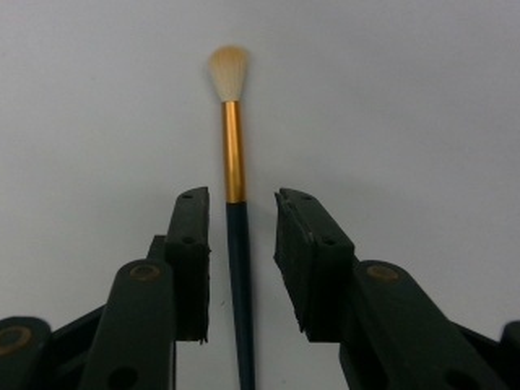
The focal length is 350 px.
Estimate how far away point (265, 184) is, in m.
0.130
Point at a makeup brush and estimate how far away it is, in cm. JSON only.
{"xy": [228, 59], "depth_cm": 11.6}
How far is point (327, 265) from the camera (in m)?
0.066
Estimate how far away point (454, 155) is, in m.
0.125
